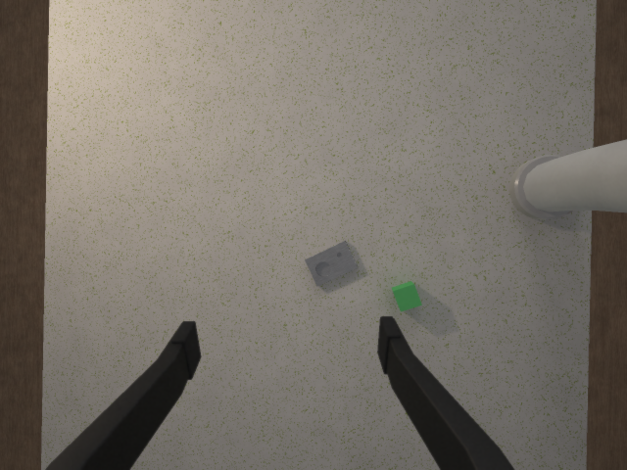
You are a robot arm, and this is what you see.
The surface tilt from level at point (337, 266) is 0°.
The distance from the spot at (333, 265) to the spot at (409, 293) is 118 mm.
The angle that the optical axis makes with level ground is 81°.
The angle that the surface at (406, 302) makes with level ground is 0°.
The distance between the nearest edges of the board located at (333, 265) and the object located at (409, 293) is 59 mm.
